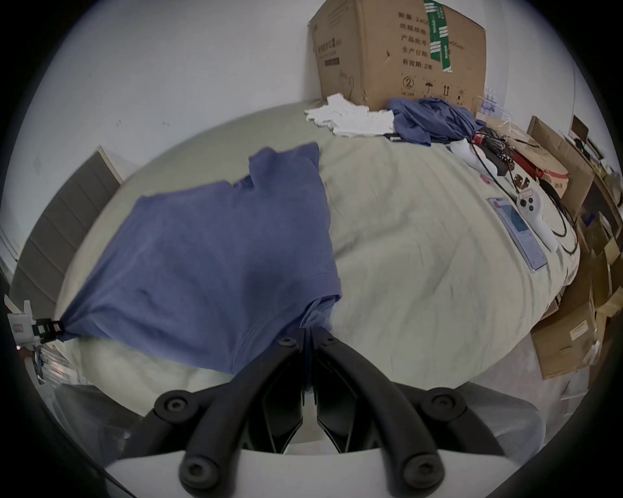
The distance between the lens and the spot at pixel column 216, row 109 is 75.5 centimeters.
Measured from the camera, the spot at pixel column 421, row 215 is 22.0 centimeters away.
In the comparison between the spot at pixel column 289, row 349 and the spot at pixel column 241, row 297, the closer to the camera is the spot at pixel column 289, row 349.
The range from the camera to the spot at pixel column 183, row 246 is 23.8 centimeters.
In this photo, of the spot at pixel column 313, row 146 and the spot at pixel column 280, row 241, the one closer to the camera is the spot at pixel column 280, row 241.
